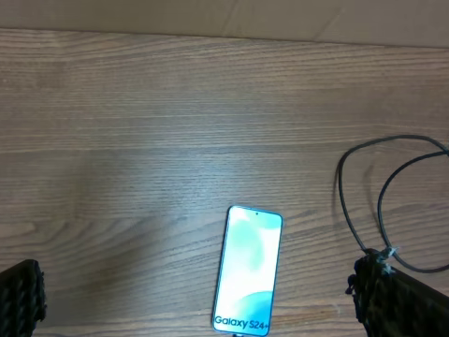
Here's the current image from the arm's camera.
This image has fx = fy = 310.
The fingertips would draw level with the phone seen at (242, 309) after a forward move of 7.7 inches.
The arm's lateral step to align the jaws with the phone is 2.6 inches to the right.
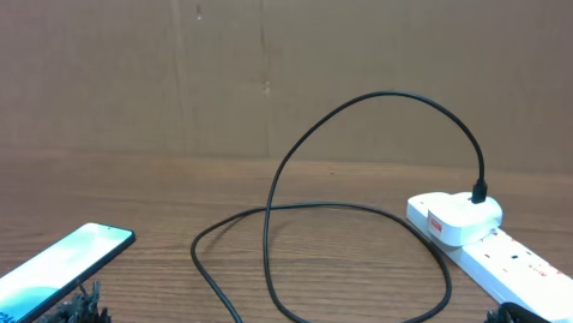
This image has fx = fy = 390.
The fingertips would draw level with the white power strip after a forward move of 8.1 inches.
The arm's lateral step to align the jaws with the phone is 10.3 inches to the left.
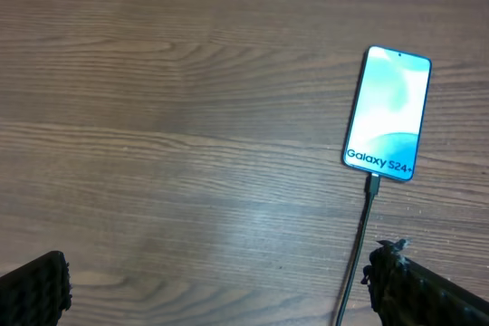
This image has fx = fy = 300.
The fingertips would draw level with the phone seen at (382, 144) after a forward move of 9.1 inches.
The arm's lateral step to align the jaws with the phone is 7.5 inches to the right.
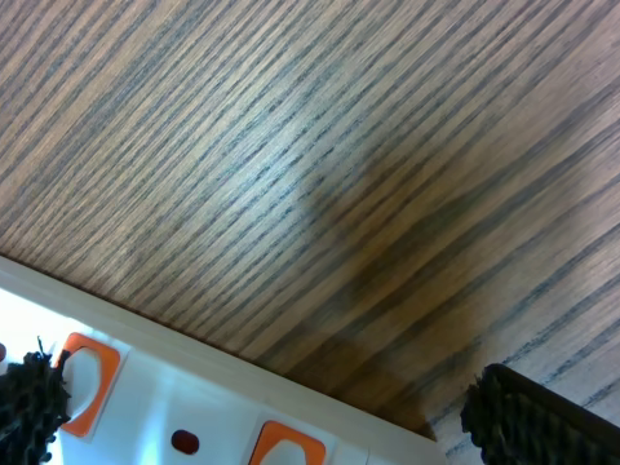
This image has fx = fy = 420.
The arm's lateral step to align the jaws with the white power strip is 0.9 inches to the left.
